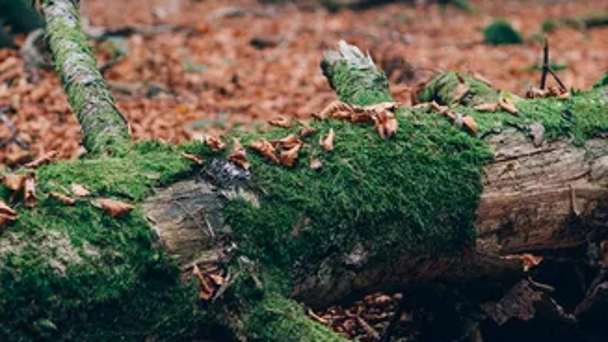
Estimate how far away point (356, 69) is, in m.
4.215
